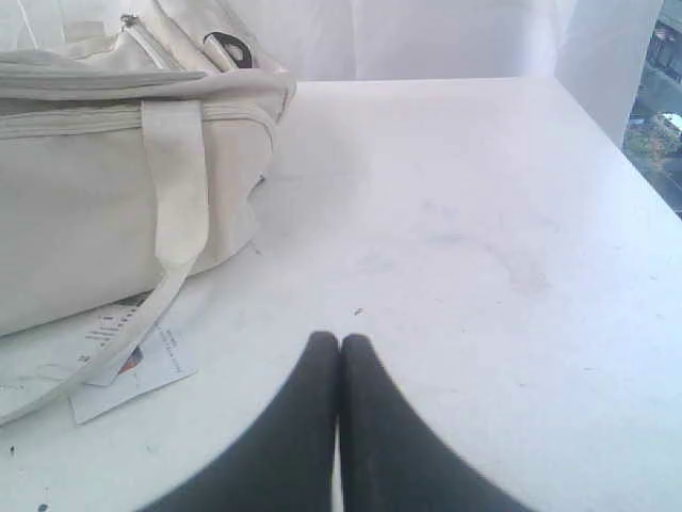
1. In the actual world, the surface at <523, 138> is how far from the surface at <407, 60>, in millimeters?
Approximately 264mm
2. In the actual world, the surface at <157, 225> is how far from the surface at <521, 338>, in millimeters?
Approximately 246mm
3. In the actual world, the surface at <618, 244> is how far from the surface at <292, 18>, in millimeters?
Approximately 518mm
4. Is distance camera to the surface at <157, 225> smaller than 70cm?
Yep
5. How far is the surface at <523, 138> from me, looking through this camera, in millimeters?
Approximately 561mm
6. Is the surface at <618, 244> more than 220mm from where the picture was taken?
Yep
